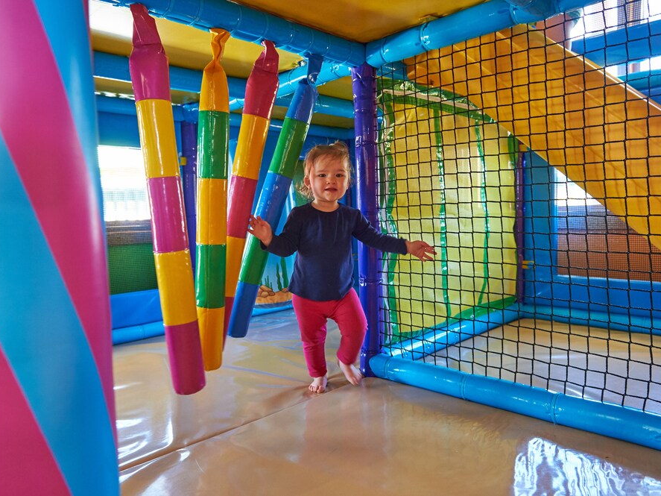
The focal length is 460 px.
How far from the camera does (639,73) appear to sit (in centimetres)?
281

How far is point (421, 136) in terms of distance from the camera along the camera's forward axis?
2694 mm

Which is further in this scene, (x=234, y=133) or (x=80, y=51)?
(x=234, y=133)

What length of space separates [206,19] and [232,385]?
1473 millimetres

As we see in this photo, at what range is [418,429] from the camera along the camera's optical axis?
159 cm

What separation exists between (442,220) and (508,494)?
1828 mm

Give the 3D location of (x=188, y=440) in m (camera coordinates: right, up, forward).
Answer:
(-0.48, -0.64, 1.55)

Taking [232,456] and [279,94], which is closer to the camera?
[232,456]

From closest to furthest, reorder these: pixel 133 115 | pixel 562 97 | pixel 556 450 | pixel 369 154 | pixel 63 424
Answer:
pixel 63 424 < pixel 556 450 < pixel 562 97 < pixel 369 154 < pixel 133 115

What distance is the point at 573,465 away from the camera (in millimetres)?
1343

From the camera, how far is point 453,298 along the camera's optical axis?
295 cm

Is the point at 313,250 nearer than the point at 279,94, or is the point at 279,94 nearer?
the point at 313,250

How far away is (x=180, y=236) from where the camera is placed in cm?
118

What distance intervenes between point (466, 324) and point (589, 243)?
1.07 meters

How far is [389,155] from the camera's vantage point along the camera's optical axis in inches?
92.0

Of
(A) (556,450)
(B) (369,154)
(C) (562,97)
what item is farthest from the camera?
(B) (369,154)

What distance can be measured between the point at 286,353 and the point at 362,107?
1363 mm

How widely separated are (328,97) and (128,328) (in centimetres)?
203

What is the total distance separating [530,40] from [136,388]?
2.24 metres

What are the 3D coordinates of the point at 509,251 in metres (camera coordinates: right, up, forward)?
(1.33, -0.03, 3.45)

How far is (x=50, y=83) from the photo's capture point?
1.42ft

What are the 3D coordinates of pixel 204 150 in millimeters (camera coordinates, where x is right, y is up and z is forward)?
(-366, 284, 1349)

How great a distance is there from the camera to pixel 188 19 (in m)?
1.52
